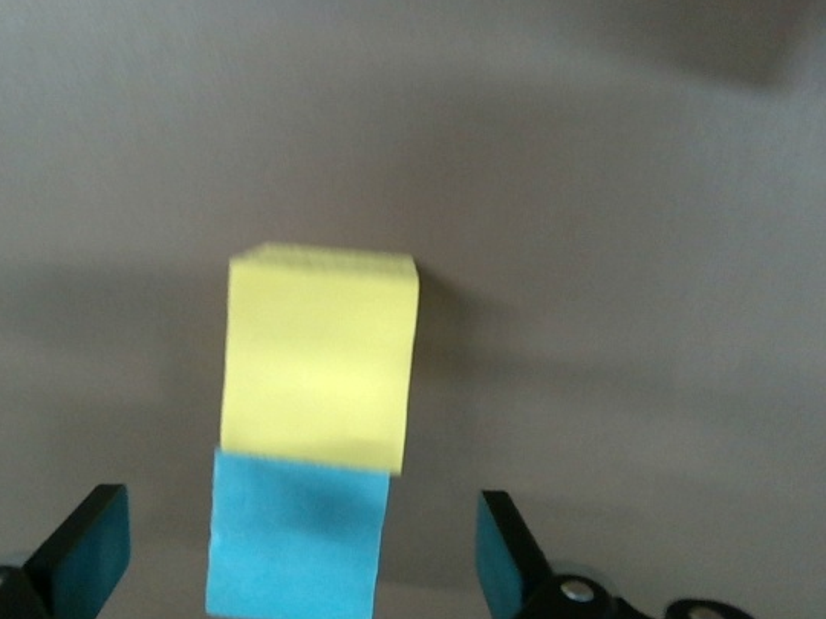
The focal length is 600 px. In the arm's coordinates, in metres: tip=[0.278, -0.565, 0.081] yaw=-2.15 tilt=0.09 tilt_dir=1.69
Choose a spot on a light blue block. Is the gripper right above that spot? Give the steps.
Light blue block: pixel (294, 541)
Going straight down, the gripper lands at: (312, 486)
Error right in the picture ≈ -0.006 m
Error up in the picture ≈ -0.017 m
Picture right, in the arm's axes = (cos(yaw), sin(yaw)) = (cos(-2.15), sin(-2.15)) = (-0.547, -0.837)
Picture up, in the arm's axes = (-sin(yaw), cos(yaw)) = (0.837, -0.547)
Move = error right * picture right + error up * picture up = -0.006 * (-0.547, -0.837) + (-0.017) * (0.837, -0.547) = (-0.011, 0.014) m
New position = tip + move = (0.278, -0.565) + (-0.011, 0.014) = (0.267, -0.551) m
Distance to move = sqrt((-0.011)^2 + 0.014^2) = 0.018 m
Lined up (within 0.02 m)? 0.018 < 0.02, so yes
